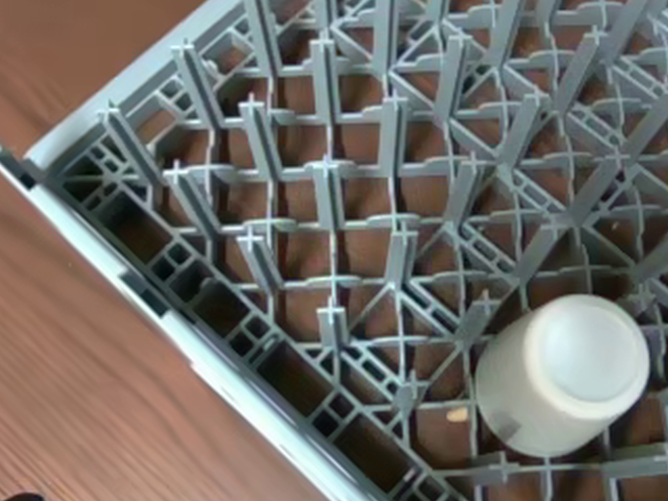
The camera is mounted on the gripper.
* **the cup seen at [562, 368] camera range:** 30 centimeters
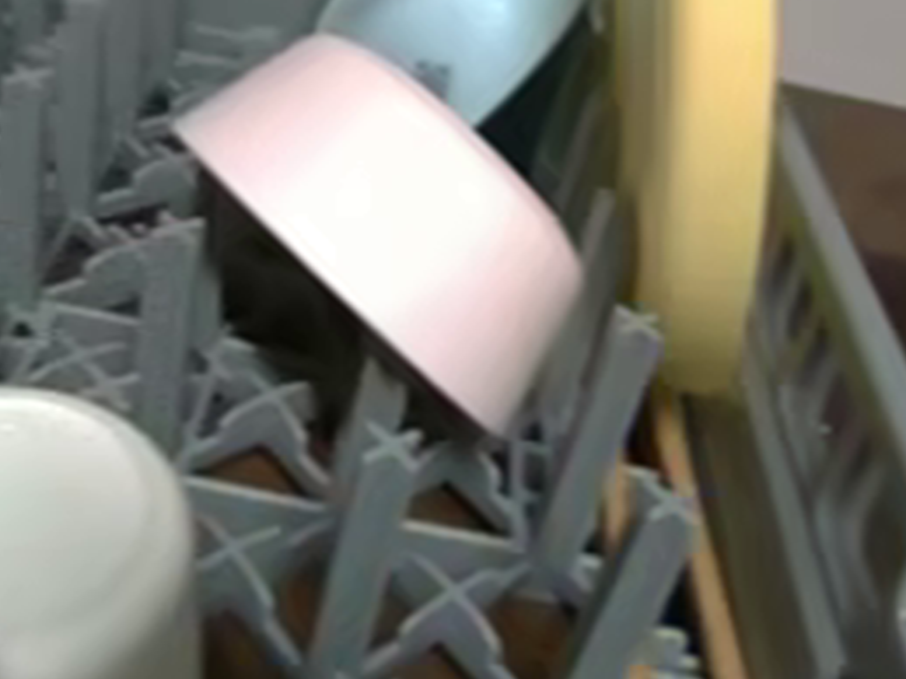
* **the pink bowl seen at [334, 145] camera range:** 26 centimeters
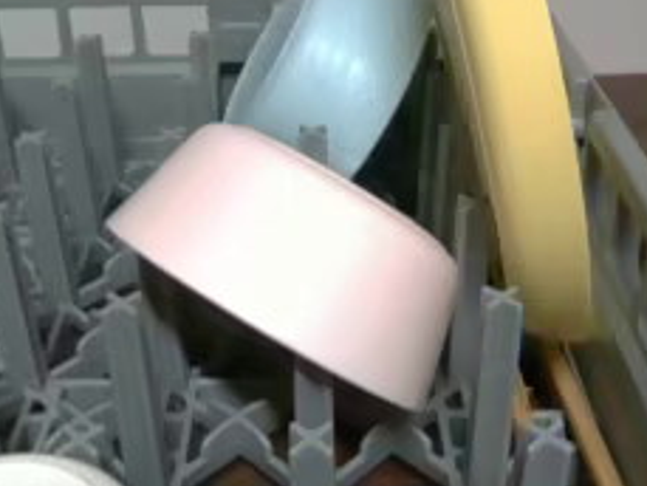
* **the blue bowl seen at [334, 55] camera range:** 38 centimeters
